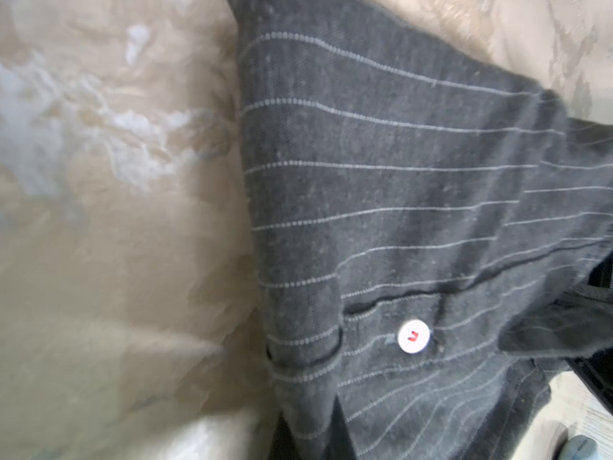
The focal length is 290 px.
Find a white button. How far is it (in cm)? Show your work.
Position in the image: (414, 334)
Opposite edges: (405, 352), (421, 321)
Span in pixels = sqrt((421 - 405)**2 + (352 - 321)**2) = 35 px
Physical span ~ 1.3 cm
Distance = focal length * physical span / span in pixels = 290 * 1.3 / 35 = 10.8 cm
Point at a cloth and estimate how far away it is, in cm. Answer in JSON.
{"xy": [441, 202], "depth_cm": 10.9}
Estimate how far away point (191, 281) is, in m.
0.08
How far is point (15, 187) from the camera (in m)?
0.06
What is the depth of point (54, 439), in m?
0.07
